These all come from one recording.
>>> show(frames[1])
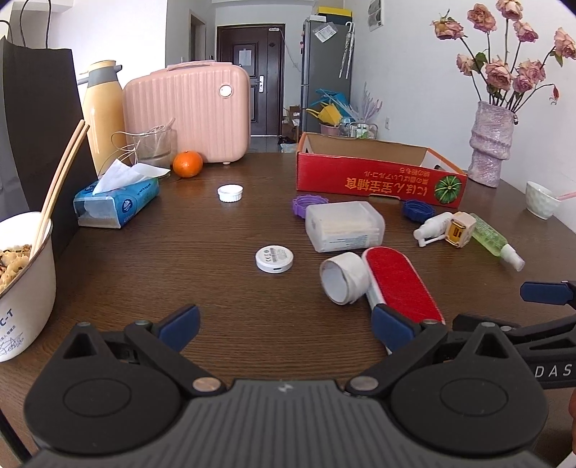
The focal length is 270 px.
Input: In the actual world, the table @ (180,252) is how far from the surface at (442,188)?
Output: approximately 45 centimetres
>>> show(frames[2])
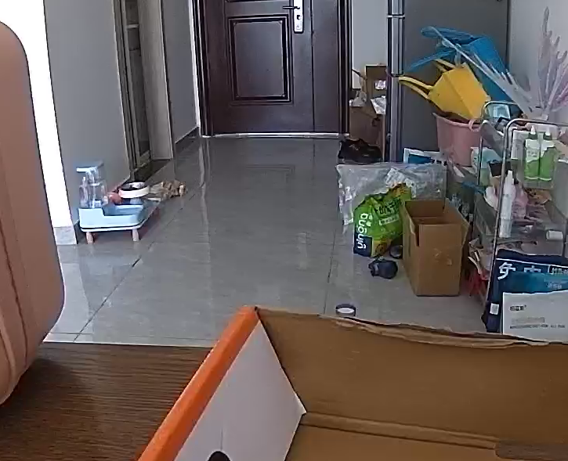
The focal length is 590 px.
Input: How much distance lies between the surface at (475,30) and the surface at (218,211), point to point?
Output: approximately 154 centimetres
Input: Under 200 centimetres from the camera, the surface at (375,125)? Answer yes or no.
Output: no
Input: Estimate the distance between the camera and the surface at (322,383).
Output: approximately 29 centimetres
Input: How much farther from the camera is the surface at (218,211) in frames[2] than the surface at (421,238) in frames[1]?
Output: 263 centimetres
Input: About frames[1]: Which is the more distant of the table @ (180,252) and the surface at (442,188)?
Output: the surface at (442,188)
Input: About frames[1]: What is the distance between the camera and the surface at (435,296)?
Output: approximately 25 centimetres
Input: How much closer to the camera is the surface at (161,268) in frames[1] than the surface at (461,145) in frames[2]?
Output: 203 centimetres
